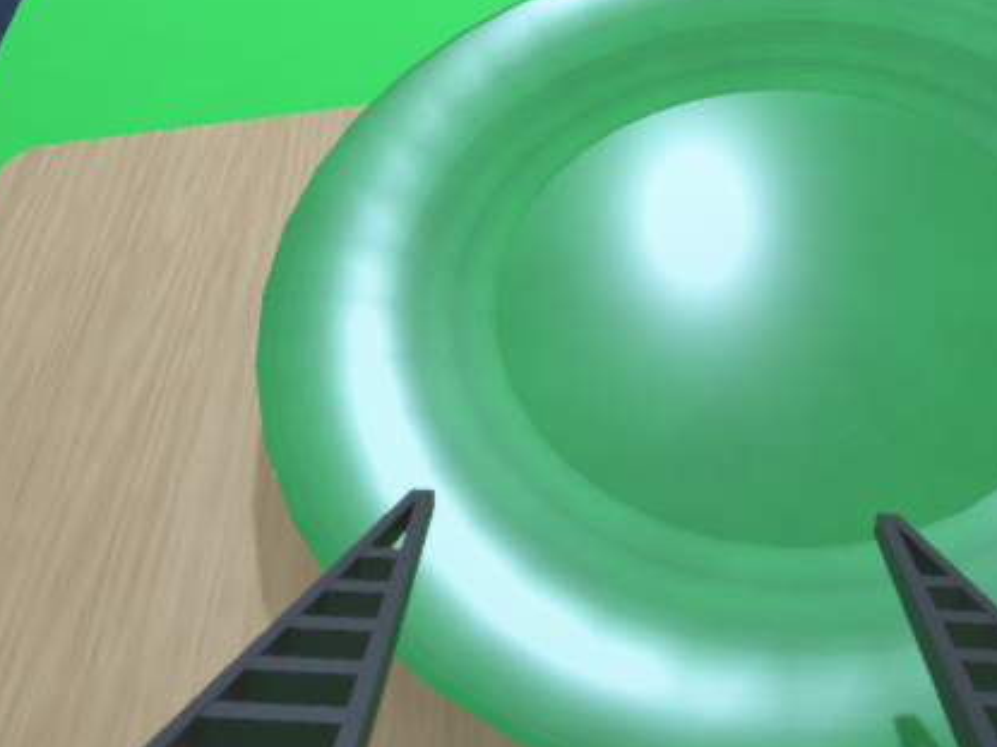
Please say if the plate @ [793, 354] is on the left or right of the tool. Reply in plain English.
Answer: That's right.
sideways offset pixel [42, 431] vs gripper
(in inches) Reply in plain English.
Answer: Estimate: 5.9 inches left.
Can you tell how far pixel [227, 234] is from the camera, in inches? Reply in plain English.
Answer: I'd estimate 11.3 inches.
